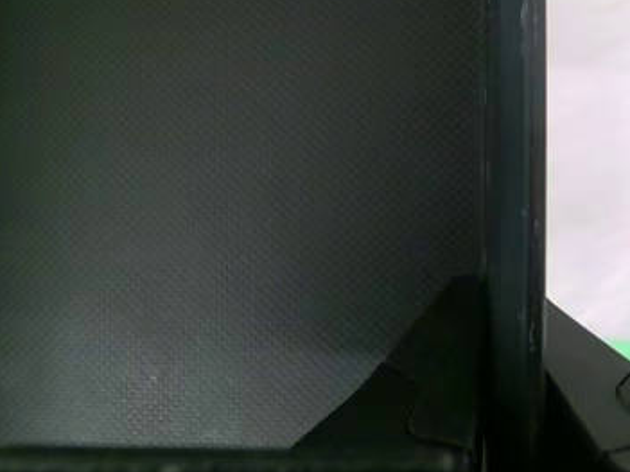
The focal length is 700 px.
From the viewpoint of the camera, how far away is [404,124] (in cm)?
15.2

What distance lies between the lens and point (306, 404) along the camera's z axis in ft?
0.543

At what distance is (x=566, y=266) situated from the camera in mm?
232

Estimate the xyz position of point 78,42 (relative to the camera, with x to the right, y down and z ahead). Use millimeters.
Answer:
(-58, -48, 178)

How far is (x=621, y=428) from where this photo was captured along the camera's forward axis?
59 mm

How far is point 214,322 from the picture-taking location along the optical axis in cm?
17.2

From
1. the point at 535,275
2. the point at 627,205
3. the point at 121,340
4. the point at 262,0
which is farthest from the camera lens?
the point at 627,205

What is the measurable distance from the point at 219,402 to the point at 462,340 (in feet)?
0.343

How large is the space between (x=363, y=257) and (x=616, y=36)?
5.46 inches

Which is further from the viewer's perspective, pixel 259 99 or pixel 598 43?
pixel 598 43

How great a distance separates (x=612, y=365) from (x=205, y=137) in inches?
4.68

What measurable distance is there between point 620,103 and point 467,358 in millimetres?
185

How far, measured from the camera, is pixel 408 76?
0.150 meters

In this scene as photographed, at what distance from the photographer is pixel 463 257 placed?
0.489 feet

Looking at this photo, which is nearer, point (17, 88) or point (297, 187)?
point (297, 187)

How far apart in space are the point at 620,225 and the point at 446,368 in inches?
7.10

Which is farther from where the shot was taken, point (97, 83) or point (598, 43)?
point (598, 43)

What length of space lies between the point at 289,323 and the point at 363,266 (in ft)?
0.074

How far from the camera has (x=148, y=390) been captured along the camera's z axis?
0.590 feet

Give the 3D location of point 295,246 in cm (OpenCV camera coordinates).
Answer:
(-0.4, 0.2, 16.3)

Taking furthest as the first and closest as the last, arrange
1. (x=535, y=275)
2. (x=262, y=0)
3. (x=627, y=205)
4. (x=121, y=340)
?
1. (x=627, y=205)
2. (x=121, y=340)
3. (x=262, y=0)
4. (x=535, y=275)

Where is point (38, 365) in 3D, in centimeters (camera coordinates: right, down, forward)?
(-6.8, 3.2, 19.0)

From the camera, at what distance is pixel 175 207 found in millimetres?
173
